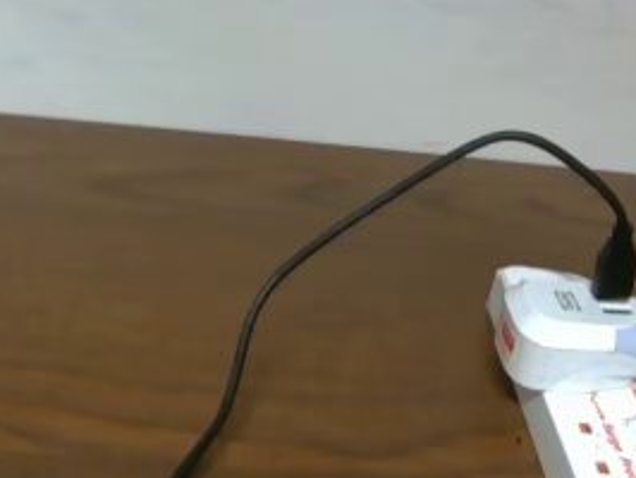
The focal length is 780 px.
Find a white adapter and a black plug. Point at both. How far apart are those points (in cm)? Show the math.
White adapter: at (577, 345), depth: about 33.1 cm
Black plug: at (615, 256), depth: about 33.9 cm
Gap in the image plane: about 4.3 cm
Depth gap = 33.9 - 33.1 = 0.8 cm
Distance = sqrt(gap in the image plane^2 + depth gap^2) = sqrt(4.3^2 + 0.8^2) = 4.4 cm
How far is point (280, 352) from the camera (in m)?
0.388
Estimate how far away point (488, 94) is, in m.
0.593
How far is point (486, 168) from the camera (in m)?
0.591
